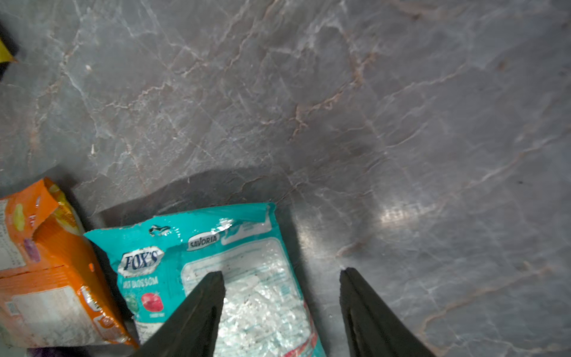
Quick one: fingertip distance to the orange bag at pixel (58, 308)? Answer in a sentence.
The gap from the gripper tips to the orange bag at pixel (58, 308) is around 0.184 m.

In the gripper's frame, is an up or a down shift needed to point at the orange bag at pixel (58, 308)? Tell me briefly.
Move down.

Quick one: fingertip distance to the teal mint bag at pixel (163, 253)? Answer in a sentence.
The gap from the gripper tips to the teal mint bag at pixel (163, 253) is around 0.074 m.

